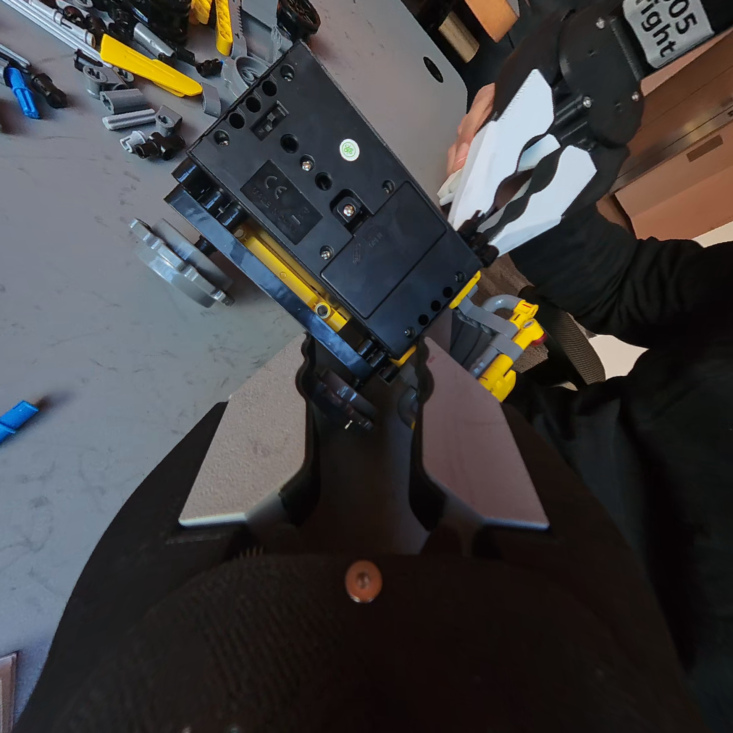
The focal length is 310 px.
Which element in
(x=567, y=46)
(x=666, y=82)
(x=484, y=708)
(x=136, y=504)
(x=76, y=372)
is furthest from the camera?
(x=666, y=82)

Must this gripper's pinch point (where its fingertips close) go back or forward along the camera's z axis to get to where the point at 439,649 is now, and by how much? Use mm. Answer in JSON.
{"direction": "back", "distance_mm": 109}

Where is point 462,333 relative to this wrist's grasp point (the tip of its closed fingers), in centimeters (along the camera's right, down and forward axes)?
(6.5, -0.7, 5.4)

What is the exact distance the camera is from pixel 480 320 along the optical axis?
16.0 centimetres

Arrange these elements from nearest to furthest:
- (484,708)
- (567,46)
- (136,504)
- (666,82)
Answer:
(484,708), (136,504), (567,46), (666,82)

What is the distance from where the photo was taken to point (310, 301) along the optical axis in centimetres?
12.9

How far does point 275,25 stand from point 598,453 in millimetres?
400

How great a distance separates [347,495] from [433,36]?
2.211 feet

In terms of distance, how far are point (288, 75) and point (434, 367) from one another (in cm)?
11.3

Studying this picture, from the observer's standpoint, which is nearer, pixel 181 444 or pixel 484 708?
pixel 484 708

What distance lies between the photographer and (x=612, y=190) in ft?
14.306

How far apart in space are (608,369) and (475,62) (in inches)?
83.94

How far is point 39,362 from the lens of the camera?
0.320ft

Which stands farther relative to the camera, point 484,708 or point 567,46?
point 567,46

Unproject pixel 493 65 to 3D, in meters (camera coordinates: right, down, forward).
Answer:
(0.302, -0.717, 0.732)

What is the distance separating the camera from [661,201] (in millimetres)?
4022

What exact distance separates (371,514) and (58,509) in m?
0.114

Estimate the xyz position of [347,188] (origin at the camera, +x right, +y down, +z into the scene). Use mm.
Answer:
(-7, -67, 115)

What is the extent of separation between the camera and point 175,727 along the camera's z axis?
3.7 centimetres

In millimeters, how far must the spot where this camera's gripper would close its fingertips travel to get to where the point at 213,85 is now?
168

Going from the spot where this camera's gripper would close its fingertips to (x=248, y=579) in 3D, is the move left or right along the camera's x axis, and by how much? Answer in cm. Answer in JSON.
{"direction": "left", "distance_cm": 1.9}

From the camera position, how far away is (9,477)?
0.087 m

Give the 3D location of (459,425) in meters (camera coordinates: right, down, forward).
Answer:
(0.025, 0.016, 0.085)

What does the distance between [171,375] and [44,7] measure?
16.2 centimetres

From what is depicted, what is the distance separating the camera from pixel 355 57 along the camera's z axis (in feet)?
0.911

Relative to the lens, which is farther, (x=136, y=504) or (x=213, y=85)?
(x=213, y=85)

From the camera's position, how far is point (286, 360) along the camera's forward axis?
111 millimetres
